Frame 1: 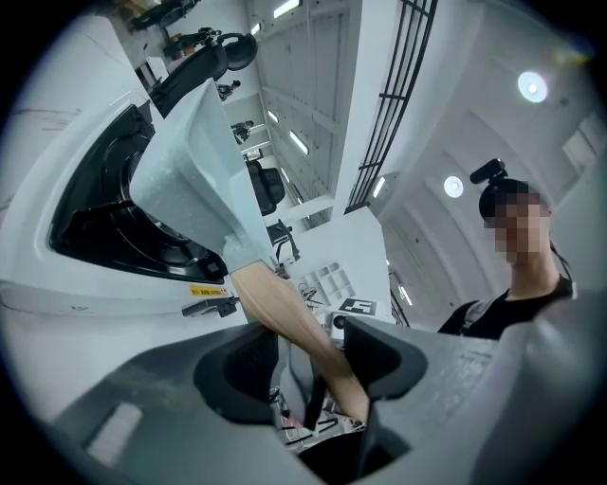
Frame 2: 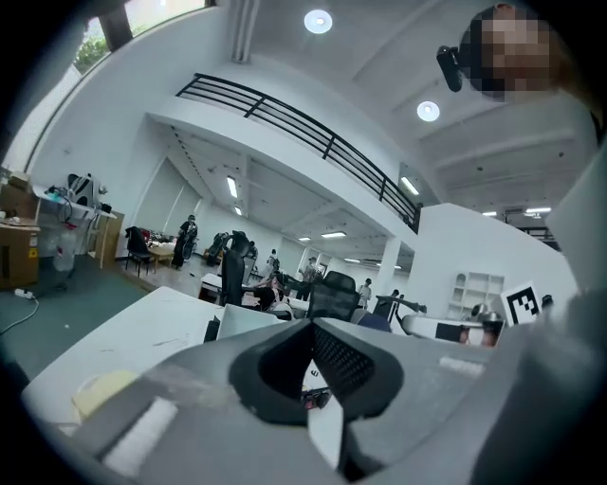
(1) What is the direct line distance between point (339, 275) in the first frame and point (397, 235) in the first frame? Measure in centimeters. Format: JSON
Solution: {"result_cm": 412}
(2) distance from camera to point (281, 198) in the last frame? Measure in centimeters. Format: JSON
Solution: {"result_cm": 352}
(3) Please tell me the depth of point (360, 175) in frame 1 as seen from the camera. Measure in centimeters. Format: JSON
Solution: {"result_cm": 293}
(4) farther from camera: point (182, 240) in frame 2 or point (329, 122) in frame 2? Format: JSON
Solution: {"result": "point (182, 240) in frame 2"}
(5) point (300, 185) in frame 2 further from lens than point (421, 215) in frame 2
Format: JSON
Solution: {"result": false}
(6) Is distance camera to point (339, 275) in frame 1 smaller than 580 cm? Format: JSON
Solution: {"result": true}
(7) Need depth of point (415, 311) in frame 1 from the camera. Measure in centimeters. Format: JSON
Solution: {"result_cm": 584}
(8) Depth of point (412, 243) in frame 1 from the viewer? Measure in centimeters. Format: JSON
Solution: {"result_cm": 497}
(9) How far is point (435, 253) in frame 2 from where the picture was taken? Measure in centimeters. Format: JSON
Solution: {"result_cm": 251}
